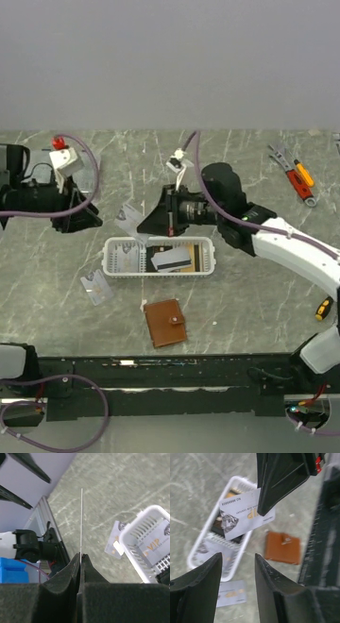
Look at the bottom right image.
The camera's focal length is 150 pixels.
<question>how much do we shift the wrist sideways to center the fingers on the white basket near column 200, row 546
Reply in plain English.</question>
<answer>0.103 m left, roughly.</answer>
<question>How far must the end effector move forward until its tips are level with the thin rectangular grey-white card near column 245, row 514? Reply in plain English.</question>
<answer>Approximately 0.067 m.</answer>
<question>Robot self-check: advance 0.07 m in gripper direction; still short of the white basket near column 200, row 546? (Y/N)</question>
<answer>Y</answer>
<question>Which way, and how far, should the hand shift sideways to be centered on the brown card holder near column 282, row 548? Reply in plain English.</question>
<answer>About 0.111 m right.</answer>
